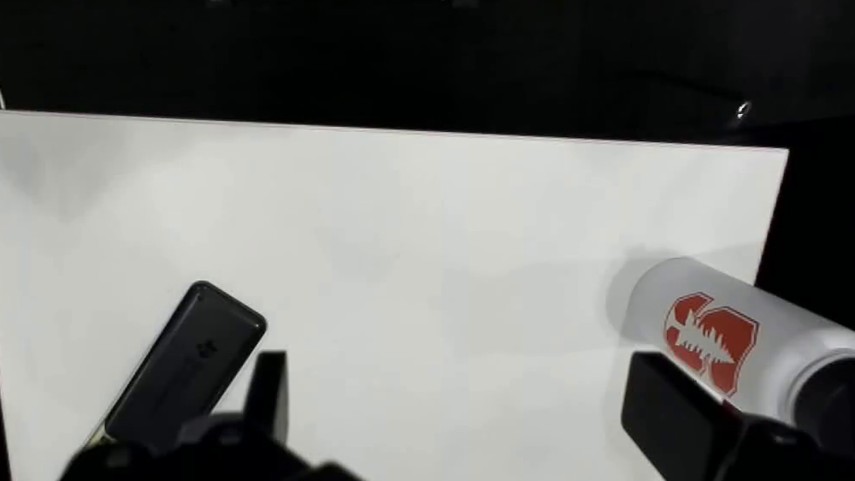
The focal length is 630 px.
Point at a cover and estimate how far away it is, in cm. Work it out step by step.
Location: (187, 367)
Edge pixels: (146, 355), (217, 401)
Size in pixels = √((217 − 146)² + (401 − 355)²) = 85 px
Real size ≈ 8.4 cm
Depth = focal length × real size ÷ size in pixels = 630 × 8.4 ÷ 85 = 62.3 cm
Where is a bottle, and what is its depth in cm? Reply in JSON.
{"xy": [712, 337], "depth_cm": 51.6}
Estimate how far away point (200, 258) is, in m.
0.600
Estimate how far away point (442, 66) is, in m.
1.314
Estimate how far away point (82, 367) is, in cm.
63.4
